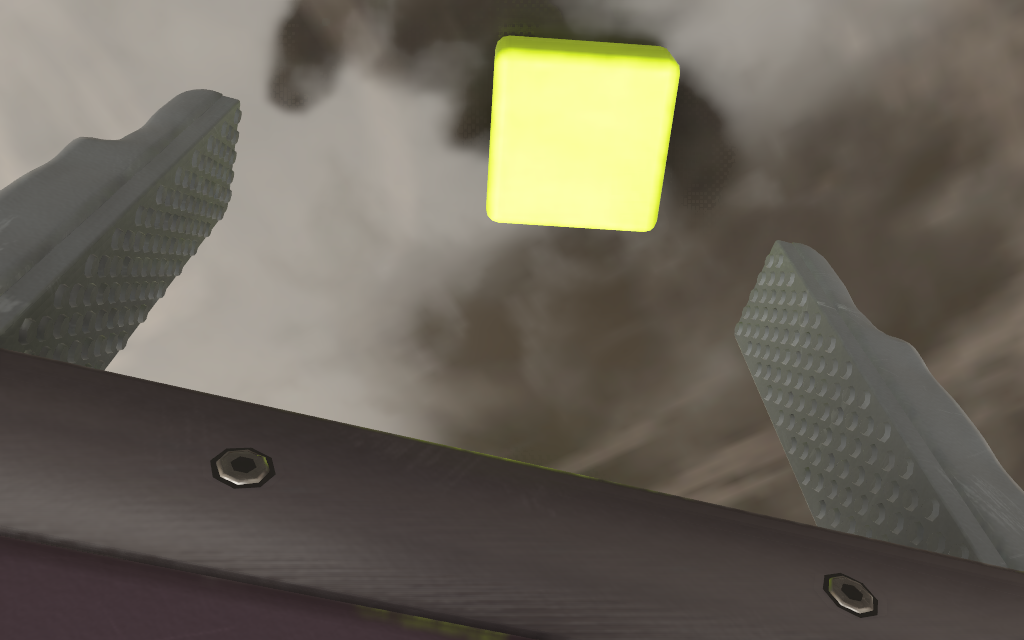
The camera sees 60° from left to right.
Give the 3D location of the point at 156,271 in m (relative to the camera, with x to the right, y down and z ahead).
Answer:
(-0.056, -0.008, 0.140)

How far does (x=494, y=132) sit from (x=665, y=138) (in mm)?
38

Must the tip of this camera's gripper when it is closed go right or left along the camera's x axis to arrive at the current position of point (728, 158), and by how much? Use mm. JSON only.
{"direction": "right", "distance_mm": 54}

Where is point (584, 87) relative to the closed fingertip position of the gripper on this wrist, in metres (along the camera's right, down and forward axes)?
(0.017, -0.030, 0.005)

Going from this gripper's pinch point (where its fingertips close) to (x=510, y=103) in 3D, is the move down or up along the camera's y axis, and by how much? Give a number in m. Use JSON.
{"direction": "up", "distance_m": 0.027}

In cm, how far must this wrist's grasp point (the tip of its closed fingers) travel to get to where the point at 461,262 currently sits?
4.6

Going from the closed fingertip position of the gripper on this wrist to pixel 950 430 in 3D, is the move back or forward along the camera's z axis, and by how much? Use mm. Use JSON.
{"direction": "back", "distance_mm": 56}

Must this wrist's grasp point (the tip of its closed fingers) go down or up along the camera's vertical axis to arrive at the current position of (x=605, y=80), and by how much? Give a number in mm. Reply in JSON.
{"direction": "up", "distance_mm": 31}

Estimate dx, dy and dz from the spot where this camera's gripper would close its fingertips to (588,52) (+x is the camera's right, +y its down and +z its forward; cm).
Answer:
(1.8, -3.7, 0.5)

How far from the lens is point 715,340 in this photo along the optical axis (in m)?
0.240

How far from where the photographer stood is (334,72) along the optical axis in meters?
0.206

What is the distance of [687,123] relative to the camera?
212 millimetres

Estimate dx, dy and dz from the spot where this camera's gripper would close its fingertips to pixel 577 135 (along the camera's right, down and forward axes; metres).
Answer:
(0.016, -0.021, 0.010)

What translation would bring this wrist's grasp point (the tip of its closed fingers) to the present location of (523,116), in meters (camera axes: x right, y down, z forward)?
(0.004, -0.024, 0.008)

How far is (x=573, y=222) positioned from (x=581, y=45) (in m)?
0.039

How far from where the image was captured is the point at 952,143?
214 millimetres

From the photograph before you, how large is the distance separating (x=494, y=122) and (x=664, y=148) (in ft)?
0.125

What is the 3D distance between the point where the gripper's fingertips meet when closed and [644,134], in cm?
3.9

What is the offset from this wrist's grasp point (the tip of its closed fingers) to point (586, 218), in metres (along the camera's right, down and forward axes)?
(0.019, -0.003, 0.020)

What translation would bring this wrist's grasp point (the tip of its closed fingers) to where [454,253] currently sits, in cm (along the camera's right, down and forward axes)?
(-1.3, 0.3, 4.4)
